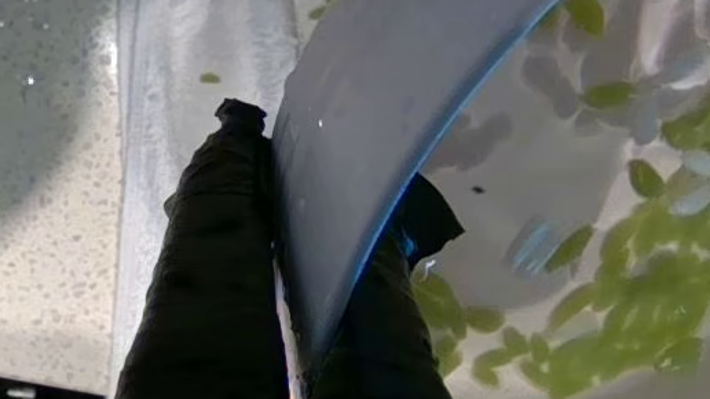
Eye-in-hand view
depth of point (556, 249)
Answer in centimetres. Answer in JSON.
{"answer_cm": 17.1}
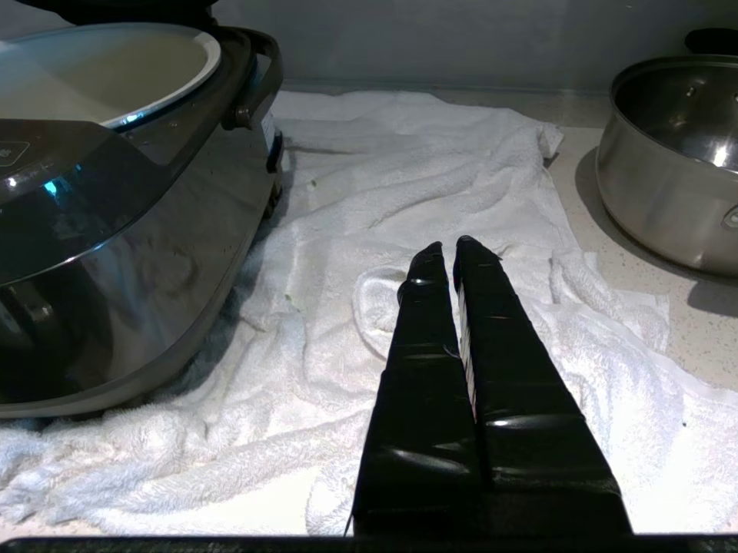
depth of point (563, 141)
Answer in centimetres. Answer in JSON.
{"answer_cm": 52.6}
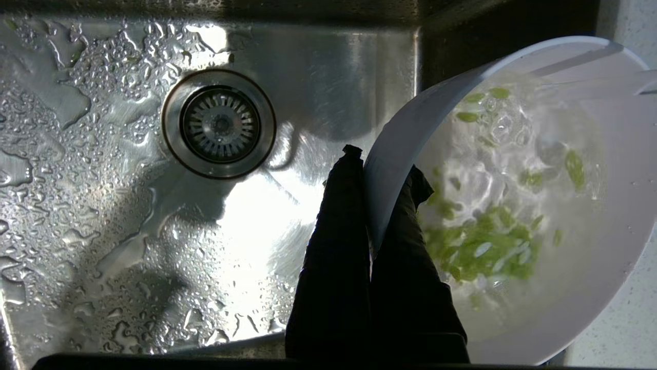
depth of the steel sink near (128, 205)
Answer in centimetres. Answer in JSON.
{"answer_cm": 35.8}
